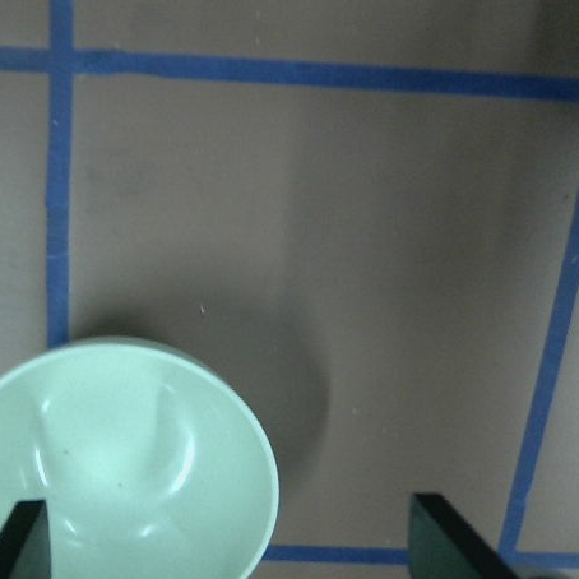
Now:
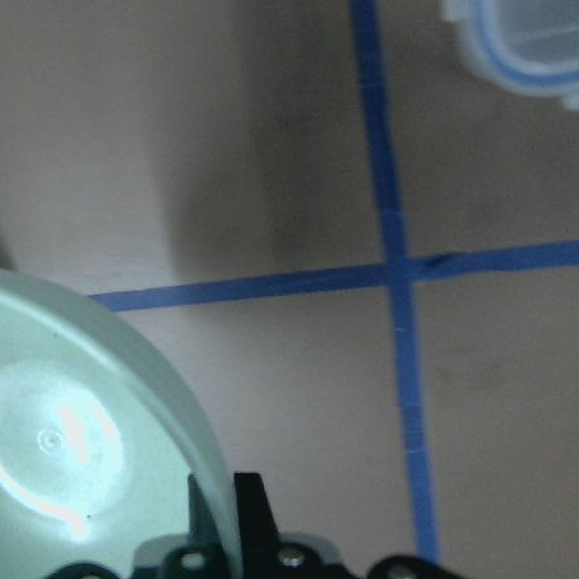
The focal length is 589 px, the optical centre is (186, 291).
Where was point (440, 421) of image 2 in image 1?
[84, 226]
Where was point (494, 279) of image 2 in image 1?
[146, 85]
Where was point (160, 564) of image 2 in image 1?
on the gripper
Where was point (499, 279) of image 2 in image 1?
[150, 86]
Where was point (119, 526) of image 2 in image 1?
out of view
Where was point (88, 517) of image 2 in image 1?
out of view
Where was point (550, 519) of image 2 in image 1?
[170, 335]
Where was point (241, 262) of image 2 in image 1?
out of view
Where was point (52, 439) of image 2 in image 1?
out of view
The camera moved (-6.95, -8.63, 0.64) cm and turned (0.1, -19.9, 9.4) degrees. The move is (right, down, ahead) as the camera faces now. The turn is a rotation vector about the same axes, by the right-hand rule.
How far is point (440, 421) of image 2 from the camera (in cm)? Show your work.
Same point in image 1: (84, 226)
Lens distortion: small
Without the rotation = (84, 226) rotated by (-0.1, 19.9, -9.4) degrees = (280, 228)
Shift in y = 228 - 421 = -193 px
Pixels from centre = 228 - 291 = -63 px
Depth = (focal length · move down - pixels from centre · move ahead) / shift = (589 · (-8.63) - (-63) · 0.64) / (-193) = (-5083.07 - (-40.32)) / (-193) = -5042.75 / (-193) = 26.1 cm
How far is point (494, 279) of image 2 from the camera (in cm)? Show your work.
Same point in image 1: (146, 85)
Lens distortion: small
Without the rotation = (146, 85) rotated by (-0.1, 19.9, -9.4) degrees = (319, 73)
Shift in y = 73 - 279 = -206 px
Pixels from centre = 73 - 291 = -218 px
Depth = (focal length · move down - pixels from centre · move ahead) / shift = (589 · (-8.63) - (-218) · 0.64) / (-206) = (-5083.07 - (-139.52)) / (-206) = -4943.55 / (-206) = 24.0 cm
